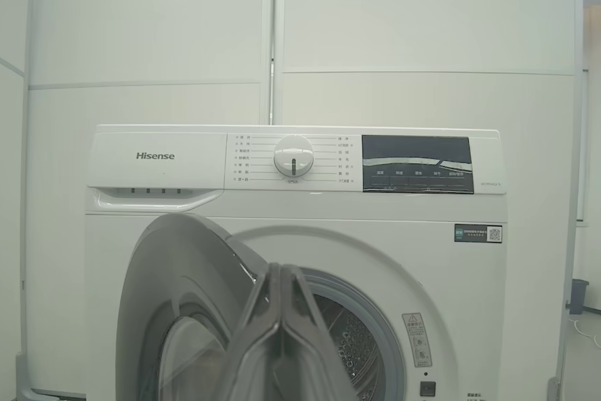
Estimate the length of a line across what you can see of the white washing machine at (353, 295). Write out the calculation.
Actual size ~ 56.3 cm
Opposite edges: (87, 295), (503, 295)
Size in the image = 503 - 87 = 416 px
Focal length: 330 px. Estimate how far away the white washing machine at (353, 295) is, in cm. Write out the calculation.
Distance = focal length * actual size / size in the image = 330 * 56.3 / 416 = 44.7 cm
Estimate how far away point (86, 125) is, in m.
0.986
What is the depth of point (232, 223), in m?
0.427
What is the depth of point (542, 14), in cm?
88.8
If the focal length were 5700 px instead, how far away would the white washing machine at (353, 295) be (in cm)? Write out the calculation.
Distance = focal length * actual size / size in the image = 5700 * 56.3 / 416 = 771.4 cm
